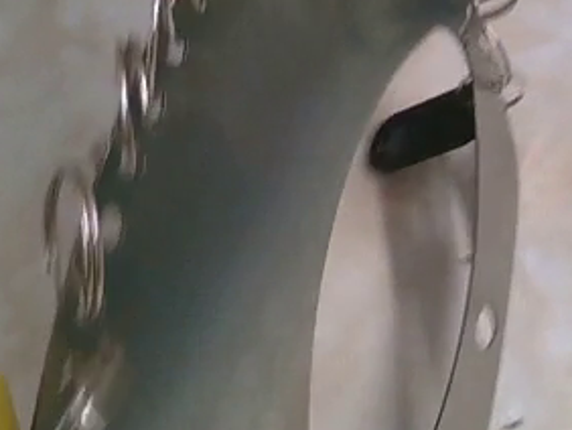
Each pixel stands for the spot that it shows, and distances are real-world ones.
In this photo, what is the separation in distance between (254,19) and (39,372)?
0.161 m

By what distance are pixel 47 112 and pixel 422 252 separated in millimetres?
145

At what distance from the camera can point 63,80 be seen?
296 mm

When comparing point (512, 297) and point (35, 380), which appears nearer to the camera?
point (512, 297)

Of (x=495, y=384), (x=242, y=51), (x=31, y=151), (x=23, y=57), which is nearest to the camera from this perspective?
(x=242, y=51)

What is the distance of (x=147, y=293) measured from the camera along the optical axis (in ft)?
0.346

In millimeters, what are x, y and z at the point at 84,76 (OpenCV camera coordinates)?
(-74, -51, 295)

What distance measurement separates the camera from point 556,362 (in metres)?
0.215

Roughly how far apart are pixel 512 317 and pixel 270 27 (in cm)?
13.1

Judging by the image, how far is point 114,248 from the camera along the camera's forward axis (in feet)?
0.339

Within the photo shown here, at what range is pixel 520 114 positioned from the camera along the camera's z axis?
24.9 cm

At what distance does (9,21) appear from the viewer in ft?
1.035

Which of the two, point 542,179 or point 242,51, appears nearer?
point 242,51

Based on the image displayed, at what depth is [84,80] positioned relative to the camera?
295 millimetres

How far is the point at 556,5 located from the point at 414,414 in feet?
0.478

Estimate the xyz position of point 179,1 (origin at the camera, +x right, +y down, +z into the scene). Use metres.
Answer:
(-0.015, -0.030, 0.112)

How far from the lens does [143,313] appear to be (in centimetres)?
10.5

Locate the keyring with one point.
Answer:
[220,246]
